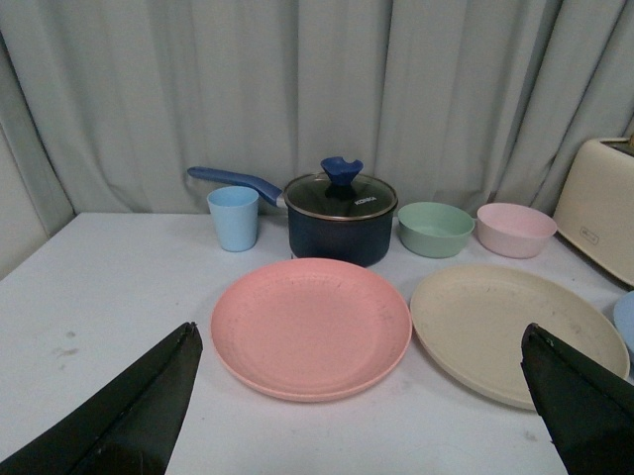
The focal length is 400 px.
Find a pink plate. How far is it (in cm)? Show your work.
Pixel: (310, 327)
Edge pixels: (210, 330), (411, 330)
Size in pixels = 411 - 210 = 201 px
Real size: about 21.8 cm
Distance from the camera = focal length * real size / size in pixels = 400 * 21.8 / 201 = 43.4 cm
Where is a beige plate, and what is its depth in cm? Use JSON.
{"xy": [506, 327], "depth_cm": 47.0}
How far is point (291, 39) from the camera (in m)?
0.543
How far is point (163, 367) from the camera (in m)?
0.081
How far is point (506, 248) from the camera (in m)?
0.604
